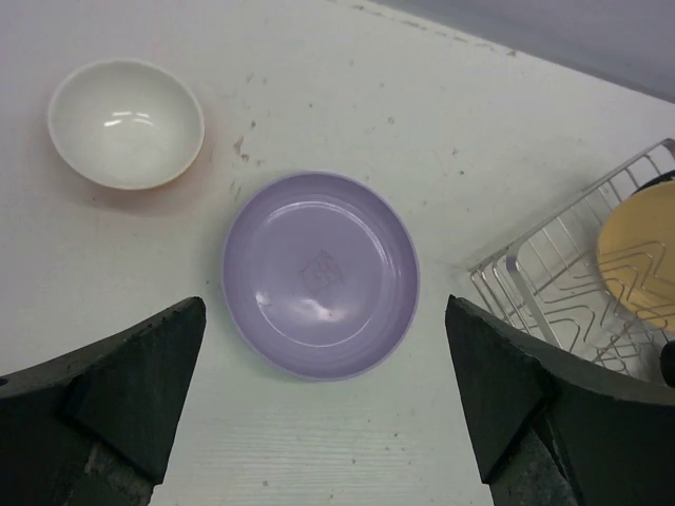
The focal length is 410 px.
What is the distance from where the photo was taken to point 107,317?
35.0 cm

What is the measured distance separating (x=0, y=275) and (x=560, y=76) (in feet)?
2.350

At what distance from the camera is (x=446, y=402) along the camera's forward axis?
44.0 cm

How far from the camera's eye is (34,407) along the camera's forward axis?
0.067 m

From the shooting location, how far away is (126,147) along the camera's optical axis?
372 millimetres

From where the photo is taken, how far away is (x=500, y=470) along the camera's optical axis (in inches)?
3.90

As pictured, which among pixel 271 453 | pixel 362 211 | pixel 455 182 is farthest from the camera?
pixel 455 182

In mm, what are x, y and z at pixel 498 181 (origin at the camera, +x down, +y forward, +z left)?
(-95, 522, -196)

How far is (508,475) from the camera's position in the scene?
94 millimetres

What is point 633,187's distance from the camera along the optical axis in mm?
601

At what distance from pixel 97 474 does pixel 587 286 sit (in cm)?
58.6

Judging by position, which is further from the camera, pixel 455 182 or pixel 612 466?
pixel 455 182

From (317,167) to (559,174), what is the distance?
0.345 metres

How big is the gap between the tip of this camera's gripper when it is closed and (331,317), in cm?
26.0

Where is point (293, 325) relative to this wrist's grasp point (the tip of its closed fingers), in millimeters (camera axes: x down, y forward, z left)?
(42, 248, 40)

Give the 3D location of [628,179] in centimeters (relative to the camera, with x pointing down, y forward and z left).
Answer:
(-11.3, 60.1, -42.0)

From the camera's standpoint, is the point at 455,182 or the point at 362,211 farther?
the point at 455,182

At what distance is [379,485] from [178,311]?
0.354m

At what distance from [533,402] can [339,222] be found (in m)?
0.345

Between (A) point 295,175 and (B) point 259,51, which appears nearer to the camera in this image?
(A) point 295,175

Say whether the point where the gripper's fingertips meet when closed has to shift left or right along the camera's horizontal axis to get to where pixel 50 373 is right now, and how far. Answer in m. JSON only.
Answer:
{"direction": "left", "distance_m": 0.051}

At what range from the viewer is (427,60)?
523mm

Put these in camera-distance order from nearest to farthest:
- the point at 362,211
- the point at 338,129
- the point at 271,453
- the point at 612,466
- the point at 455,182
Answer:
the point at 612,466, the point at 271,453, the point at 362,211, the point at 338,129, the point at 455,182

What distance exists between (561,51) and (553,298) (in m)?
0.377

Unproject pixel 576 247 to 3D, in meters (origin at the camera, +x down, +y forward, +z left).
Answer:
(-0.012, 0.542, -0.308)

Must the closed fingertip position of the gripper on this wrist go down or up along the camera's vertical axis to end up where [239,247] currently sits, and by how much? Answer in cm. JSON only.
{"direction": "up", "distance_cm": 3.3}

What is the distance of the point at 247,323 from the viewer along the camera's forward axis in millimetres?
371
